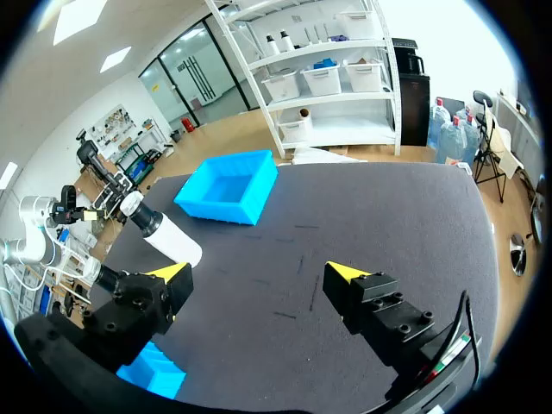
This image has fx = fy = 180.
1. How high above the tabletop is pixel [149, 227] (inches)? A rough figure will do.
About 5 inches.
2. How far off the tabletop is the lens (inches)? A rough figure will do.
About 11 inches.
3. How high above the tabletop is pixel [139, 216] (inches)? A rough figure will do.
About 6 inches.
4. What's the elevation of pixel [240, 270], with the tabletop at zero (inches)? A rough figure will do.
About 0 inches.
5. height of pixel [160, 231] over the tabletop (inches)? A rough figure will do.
About 5 inches.
